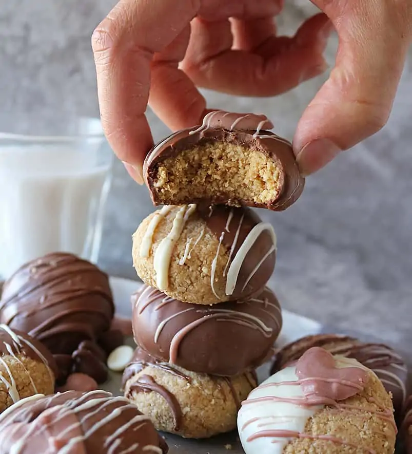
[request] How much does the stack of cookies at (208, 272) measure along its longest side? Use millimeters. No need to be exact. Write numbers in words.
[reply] one hundred five millimetres
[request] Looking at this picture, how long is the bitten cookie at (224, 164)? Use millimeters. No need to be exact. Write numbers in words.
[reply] forty-seven millimetres
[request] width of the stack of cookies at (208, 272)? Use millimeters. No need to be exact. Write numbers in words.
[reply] forty-four millimetres
